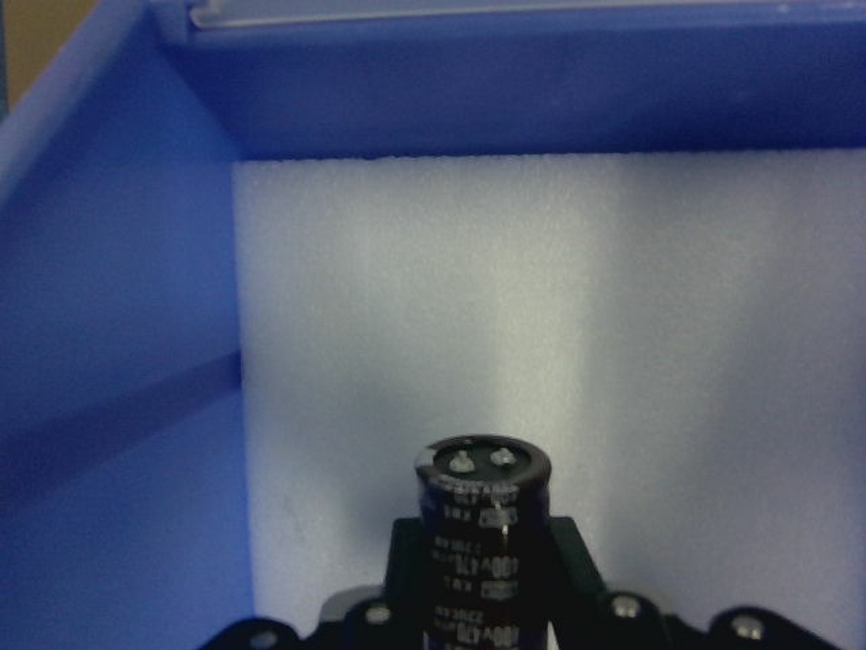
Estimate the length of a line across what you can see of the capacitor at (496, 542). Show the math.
Physical span ≈ 2.6 cm
Edges: (426, 542), (543, 542)
Span in the image = 543 − 426 = 117 px
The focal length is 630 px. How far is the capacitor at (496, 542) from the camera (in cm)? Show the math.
Depth = focal length × physical span ÷ span in the image = 630 × 2.6 ÷ 117 = 14.0 cm
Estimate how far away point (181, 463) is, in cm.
16.6
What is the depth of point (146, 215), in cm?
14.6
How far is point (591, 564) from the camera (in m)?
0.133
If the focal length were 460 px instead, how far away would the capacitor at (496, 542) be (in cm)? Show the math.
Depth = focal length × physical span ÷ span in the image = 460 × 2.6 ÷ 117 = 10.2 cm
